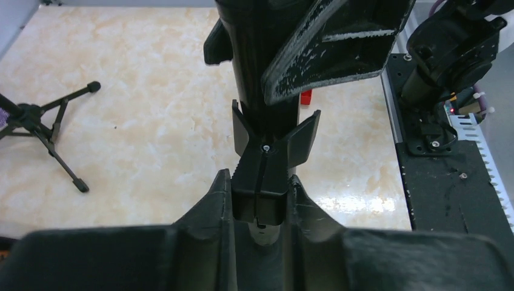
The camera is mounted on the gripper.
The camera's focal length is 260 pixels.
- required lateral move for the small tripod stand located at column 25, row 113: left
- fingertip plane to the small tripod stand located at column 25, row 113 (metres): 0.171
